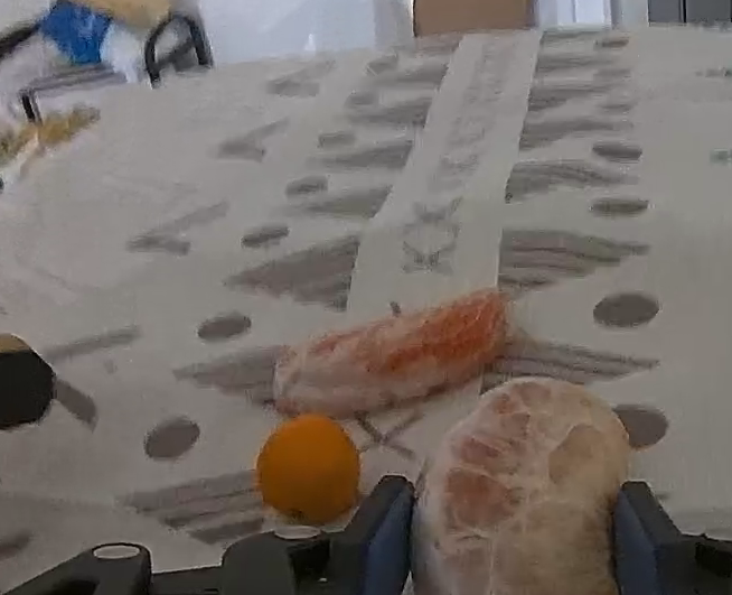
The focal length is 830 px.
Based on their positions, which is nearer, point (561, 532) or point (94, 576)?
point (94, 576)

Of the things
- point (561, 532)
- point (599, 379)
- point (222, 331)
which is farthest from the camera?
point (222, 331)

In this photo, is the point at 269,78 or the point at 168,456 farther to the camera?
the point at 269,78

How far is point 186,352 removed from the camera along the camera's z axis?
0.261 m

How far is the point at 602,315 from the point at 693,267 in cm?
3.3

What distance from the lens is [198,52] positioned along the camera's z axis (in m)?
1.846

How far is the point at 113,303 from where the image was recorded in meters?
0.298

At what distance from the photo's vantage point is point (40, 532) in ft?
0.700

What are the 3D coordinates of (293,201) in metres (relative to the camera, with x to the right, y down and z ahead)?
(-0.029, -0.038, 0.332)

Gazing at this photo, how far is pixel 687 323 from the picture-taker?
21.9cm

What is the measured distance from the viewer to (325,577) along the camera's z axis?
9.6 cm

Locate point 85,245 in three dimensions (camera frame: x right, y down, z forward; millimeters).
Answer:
(-123, -22, 351)

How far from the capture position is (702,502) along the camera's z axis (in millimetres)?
169

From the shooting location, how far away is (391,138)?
0.365 m

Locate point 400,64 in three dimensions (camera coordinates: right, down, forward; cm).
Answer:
(1.7, -12.8, 45.1)

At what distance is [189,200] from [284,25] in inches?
54.01

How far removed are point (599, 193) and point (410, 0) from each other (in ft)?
4.851

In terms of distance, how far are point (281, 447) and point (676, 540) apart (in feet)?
0.368

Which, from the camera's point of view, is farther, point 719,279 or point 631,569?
point 719,279

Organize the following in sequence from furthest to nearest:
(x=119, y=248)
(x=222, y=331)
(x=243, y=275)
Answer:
(x=119, y=248), (x=243, y=275), (x=222, y=331)

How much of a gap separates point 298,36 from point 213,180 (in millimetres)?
1329

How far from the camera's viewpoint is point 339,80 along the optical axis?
0.452 metres

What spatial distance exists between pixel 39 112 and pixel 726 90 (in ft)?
6.143
